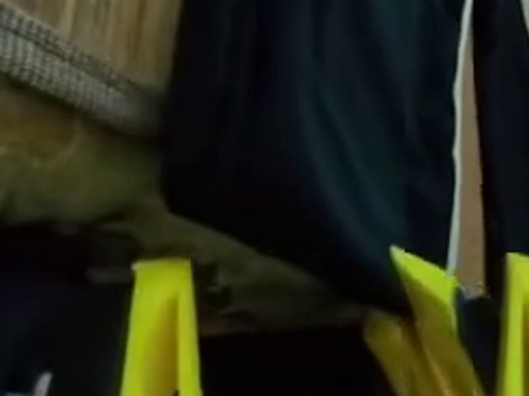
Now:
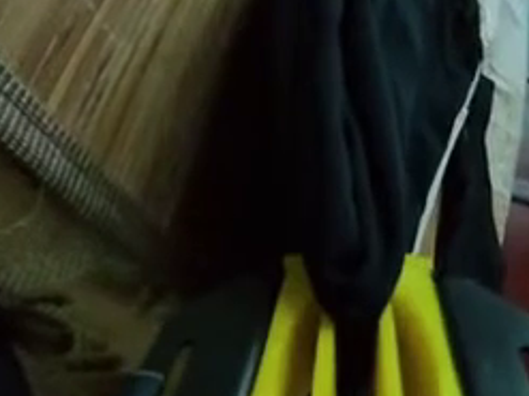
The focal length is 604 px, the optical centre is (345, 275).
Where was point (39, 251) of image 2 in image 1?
[91, 174]
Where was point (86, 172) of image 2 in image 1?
[115, 84]
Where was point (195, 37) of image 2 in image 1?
out of view
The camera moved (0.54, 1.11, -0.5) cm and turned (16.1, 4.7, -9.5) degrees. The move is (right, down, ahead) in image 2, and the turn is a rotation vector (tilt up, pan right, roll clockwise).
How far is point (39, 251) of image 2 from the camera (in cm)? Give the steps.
Match in image 1: (91, 174)
Lens distortion: too large to triangulate
Depth ≈ 17.4 cm
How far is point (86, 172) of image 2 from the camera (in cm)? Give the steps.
Match in image 1: (115, 84)
Lens distortion: too large to triangulate
Depth ≈ 17.4 cm
